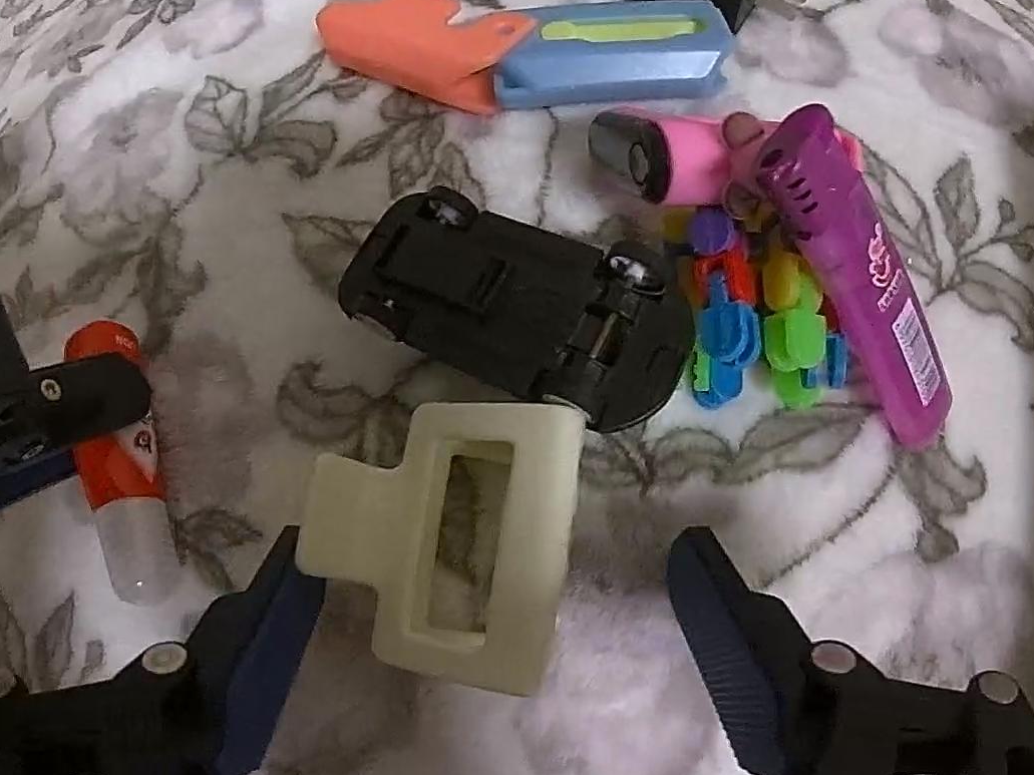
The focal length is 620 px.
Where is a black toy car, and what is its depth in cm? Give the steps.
Pixel: (504, 311)
Opposite edges: (487, 384), (548, 231)
Size in pixels = √((548 − 487)² + (384 − 231)²) = 165 px
True size ≈ 3.3 cm
Distance from the camera = focal length × true size ÷ size in pixels = 620 × 3.3 ÷ 165 = 12.4 cm
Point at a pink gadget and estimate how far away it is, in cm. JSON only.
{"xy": [681, 153], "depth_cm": 10.6}
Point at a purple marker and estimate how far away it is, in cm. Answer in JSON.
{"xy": [860, 270], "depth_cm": 9.4}
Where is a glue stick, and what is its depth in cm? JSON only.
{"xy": [119, 479], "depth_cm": 12.6}
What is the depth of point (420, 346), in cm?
12.3
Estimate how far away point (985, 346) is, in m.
0.123
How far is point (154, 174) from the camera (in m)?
0.183
